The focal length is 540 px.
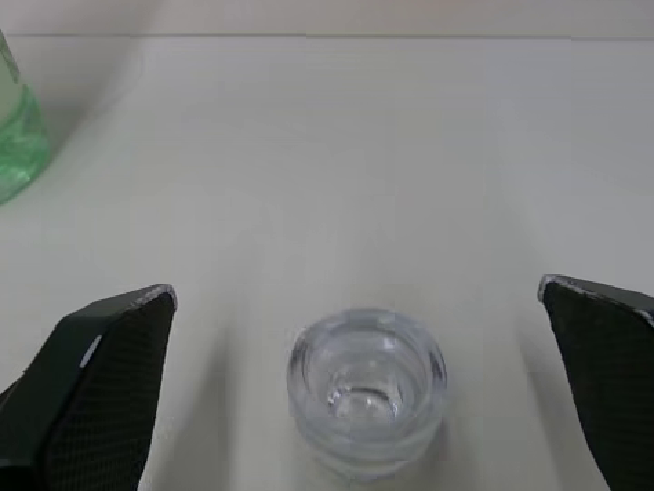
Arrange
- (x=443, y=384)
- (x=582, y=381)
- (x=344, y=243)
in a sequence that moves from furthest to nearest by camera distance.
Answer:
(x=344, y=243) > (x=443, y=384) > (x=582, y=381)

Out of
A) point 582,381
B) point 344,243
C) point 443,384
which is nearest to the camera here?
point 582,381

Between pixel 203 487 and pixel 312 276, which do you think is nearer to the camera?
pixel 203 487

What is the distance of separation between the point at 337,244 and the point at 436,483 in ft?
0.224

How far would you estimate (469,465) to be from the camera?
0.353 feet

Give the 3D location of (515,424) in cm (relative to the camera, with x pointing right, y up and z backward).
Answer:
(3.9, -3.7, -11.2)

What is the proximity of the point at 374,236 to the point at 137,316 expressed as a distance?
0.282 ft

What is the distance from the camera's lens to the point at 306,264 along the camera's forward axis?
14.6 cm

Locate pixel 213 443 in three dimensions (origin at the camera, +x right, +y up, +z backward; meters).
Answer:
(-0.024, -0.041, -0.111)

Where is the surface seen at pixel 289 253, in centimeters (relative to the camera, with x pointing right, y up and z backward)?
(-1.1, -0.2, -14.9)

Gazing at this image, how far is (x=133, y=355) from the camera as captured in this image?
7.9cm

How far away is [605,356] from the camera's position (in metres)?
0.084

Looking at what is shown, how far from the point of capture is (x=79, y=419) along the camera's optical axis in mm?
61

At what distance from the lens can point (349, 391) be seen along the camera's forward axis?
0.385 ft

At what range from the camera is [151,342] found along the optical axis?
8.7cm

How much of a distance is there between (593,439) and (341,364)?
0.173ft

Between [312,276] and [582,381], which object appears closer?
[582,381]

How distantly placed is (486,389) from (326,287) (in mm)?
46

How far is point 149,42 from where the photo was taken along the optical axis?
237 mm

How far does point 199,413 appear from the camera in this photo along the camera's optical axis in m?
0.116

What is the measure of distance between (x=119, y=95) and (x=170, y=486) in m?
0.156

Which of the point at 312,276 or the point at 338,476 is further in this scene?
the point at 312,276
